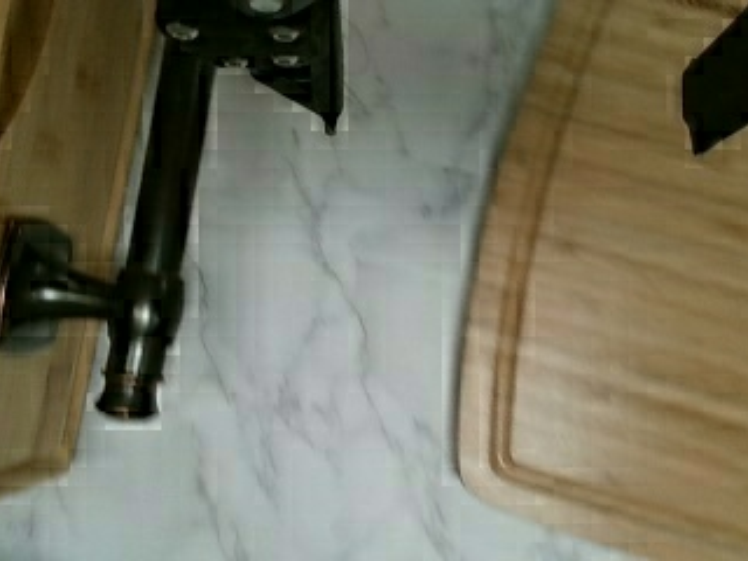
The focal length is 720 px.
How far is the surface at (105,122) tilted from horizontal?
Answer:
approx. 89 degrees
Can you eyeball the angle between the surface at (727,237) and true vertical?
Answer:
approx. 89 degrees
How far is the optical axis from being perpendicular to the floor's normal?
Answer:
approx. 85 degrees
